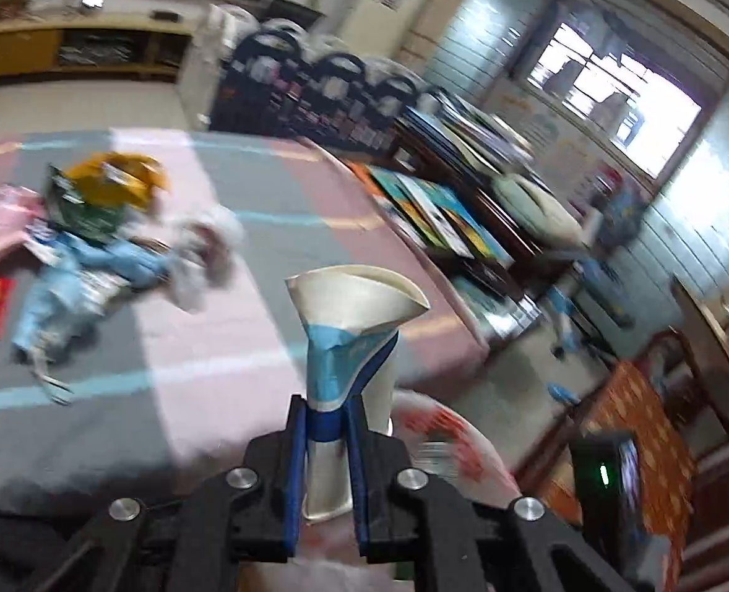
Of the spot at x=530, y=55 and the spot at x=507, y=438, the one sitting further away is the spot at x=530, y=55.
The spot at x=442, y=47 has a depth from the camera of 2.68 meters.
Of the spot at x=516, y=375 and the spot at x=100, y=433, the lower depth value goes to the spot at x=100, y=433.
Between the spot at x=438, y=347 and the spot at x=466, y=73, the more distant from the lens is the spot at x=466, y=73.
The segment joining the spot at x=442, y=47 and the spot at x=466, y=73 has a length of 0.37 meters.
